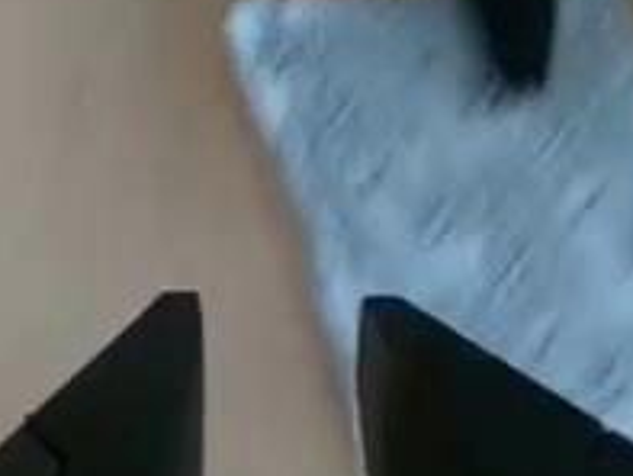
[request] Of the surface at (541, 403) and the surface at (335, 358), which is a longer way from the camera? Answer in a sentence.
[reply] The surface at (335, 358) is the farther one.
[request] Report the depth value at the surface at (187, 33). Answer in a sentence.
[reply] I'd estimate 17.5 centimeters.
[request] how far away is the surface at (191, 104) from the packet near (522, 204)
Tell me briefly.
[reply] About 5.9 centimeters apart.
[request] For this image, determine the depth of the packet near (522, 204). Tell me briefly.
[reply] Depth: 18.4 centimeters.
[request] Depth check: which is nearer the camera, the surface at (146, 242) or the surface at (483, 393)? Answer in a sentence.
[reply] That would be the surface at (483, 393).
